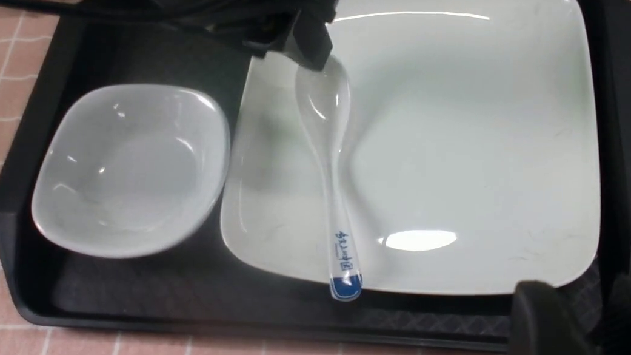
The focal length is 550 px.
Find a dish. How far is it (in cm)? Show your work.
Location: (132, 178)
Edges: (48, 149), (220, 192)
Size in pixels = √((220 - 48)² + (192 - 149)²) = 177 px
Real size ≈ 12.0 cm
Depth = focal length · real size / size in pixels = 550 · 12.0 / 177 = 37.3 cm
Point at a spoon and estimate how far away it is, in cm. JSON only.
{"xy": [323, 96], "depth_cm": 38.2}
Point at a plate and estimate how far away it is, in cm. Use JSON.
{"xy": [471, 153], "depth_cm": 37.5}
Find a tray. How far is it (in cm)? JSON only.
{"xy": [183, 290], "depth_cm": 35.8}
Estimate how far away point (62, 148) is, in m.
0.37
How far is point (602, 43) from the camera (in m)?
0.39
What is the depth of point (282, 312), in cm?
34.7
